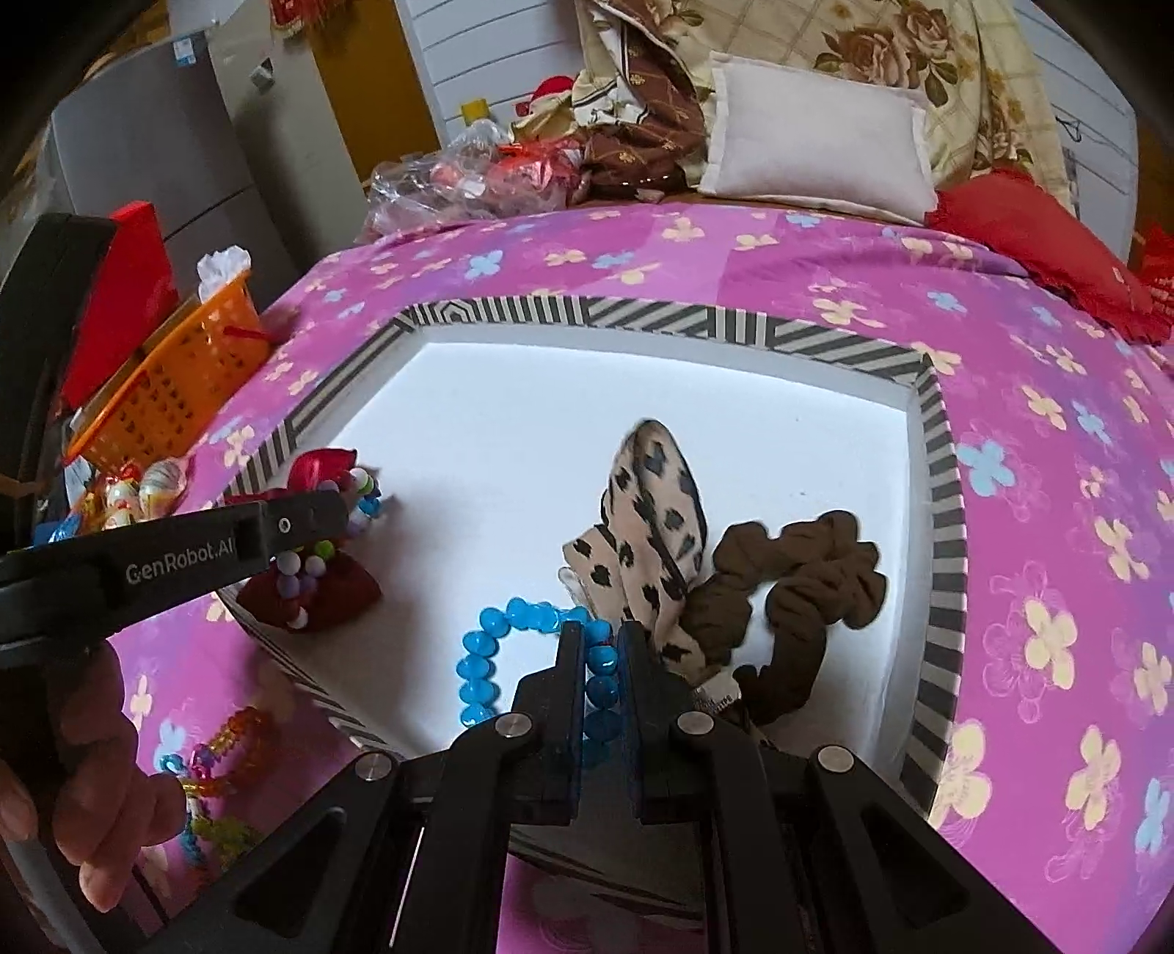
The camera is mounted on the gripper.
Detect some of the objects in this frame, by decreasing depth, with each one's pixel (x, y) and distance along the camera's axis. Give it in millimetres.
clear plastic bag: [480, 175], 663 mm
white cardboard tray: [494, 428], 228 mm
brown scrunchie: [825, 576], 131 mm
leopard print hair tie: [643, 558], 119 mm
colorful bead bracelet: [602, 723], 118 mm

